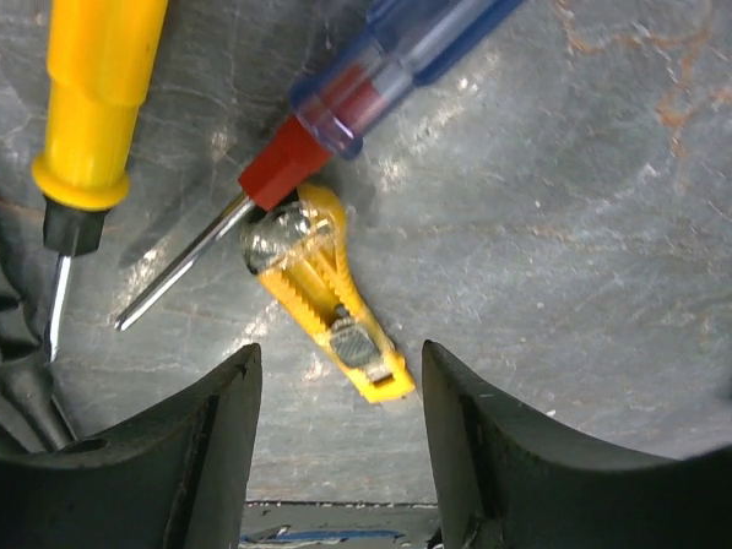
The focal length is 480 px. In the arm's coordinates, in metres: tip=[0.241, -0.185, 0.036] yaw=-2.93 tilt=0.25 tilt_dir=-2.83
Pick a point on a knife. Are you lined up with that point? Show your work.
Knife: pixel (334, 313)
Spot straight below the gripper: (324, 306)
Offset right in the picture ≈ 0.003 m
Offset up in the picture ≈ -0.005 m
Picture right, in the arm's axes = (cos(yaw), sin(yaw)) = (cos(-2.93), sin(-2.93)) = (-0.978, -0.210)
Picture up, in the arm's axes = (-sin(yaw), cos(yaw)) = (0.210, -0.978)
Move = offset right × picture right + offset up × picture up = 0.003 × (-0.978, -0.210) + (-0.005) × (0.210, -0.978) = (-0.004, 0.004) m
New position = tip + move = (0.241, -0.185) + (-0.004, 0.004) = (0.237, -0.181) m
Length of the move = √((-0.004)² + 0.004²) = 0.006 m
Lined up (within 0.02 m)? 0.006 < 0.02, so yes
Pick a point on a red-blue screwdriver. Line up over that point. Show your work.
Red-blue screwdriver: pixel (352, 104)
Spot straight below the gripper: (324, 306)
Offset right in the picture ≈ 0.006 m
Offset up in the picture ≈ 0.076 m
Picture right, in the arm's axes = (cos(yaw), sin(yaw)) = (cos(-2.93), sin(-2.93)) = (-0.978, -0.210)
Picture up, in the arm's axes = (-sin(yaw), cos(yaw)) = (0.210, -0.978)
Move = offset right × picture right + offset up × picture up = 0.006 × (-0.978, -0.210) + 0.076 × (0.210, -0.978) = (0.010, -0.076) m
New position = tip + move = (0.241, -0.185) + (0.010, -0.076) = (0.251, -0.261) m
Length of the move = √(0.010² + (-0.076)²) = 0.077 m
Lined up before the move (within 0.02 m)? 0.077 ≥ 0.02, so no
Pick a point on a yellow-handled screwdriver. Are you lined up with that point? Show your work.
Yellow-handled screwdriver: pixel (101, 98)
Spot straight below the gripper: (324, 306)
Offset right in the picture ≈ -0.041 m
Offset up in the picture ≈ 0.084 m
Picture right, in the arm's axes = (cos(yaw), sin(yaw)) = (cos(-2.93), sin(-2.93)) = (-0.978, -0.210)
Picture up, in the arm's axes = (-sin(yaw), cos(yaw)) = (0.210, -0.978)
Move = offset right × picture right + offset up × picture up = -0.041 × (-0.978, -0.210) + 0.084 × (0.210, -0.978) = (0.058, -0.074) m
New position = tip + move = (0.241, -0.185) + (0.058, -0.074) = (0.299, -0.259) m
Length of the move = √(0.058² + (-0.074)²) = 0.094 m
Lined up (within 0.02 m)? 0.094 ≥ 0.02, so no
